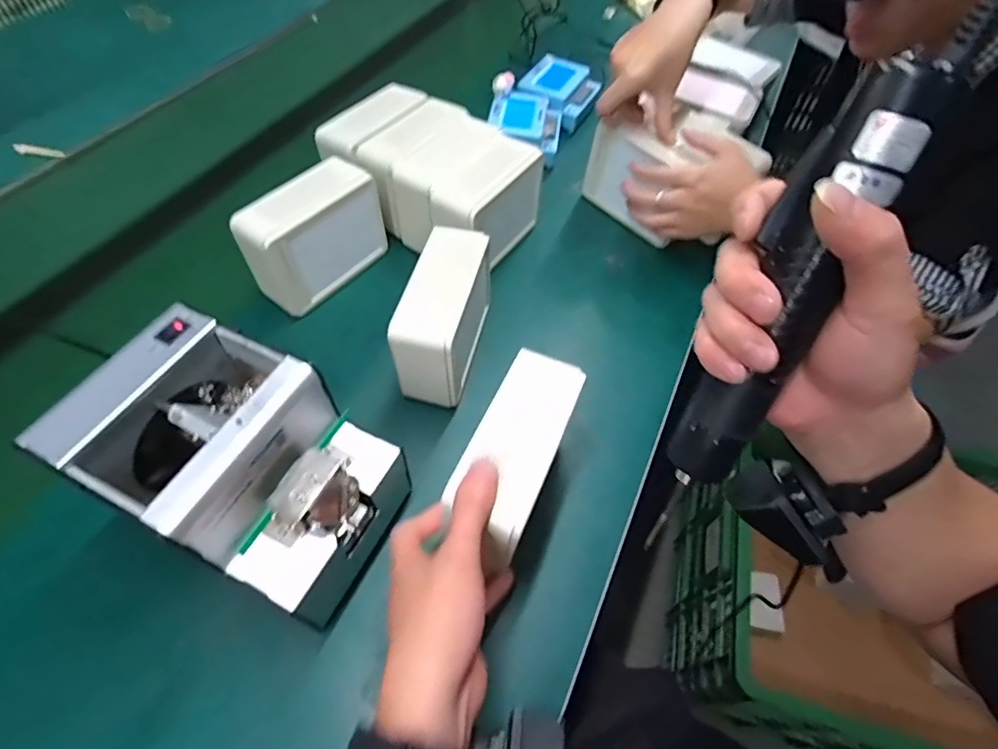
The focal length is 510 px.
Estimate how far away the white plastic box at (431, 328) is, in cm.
48.0
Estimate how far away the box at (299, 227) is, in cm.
52.7
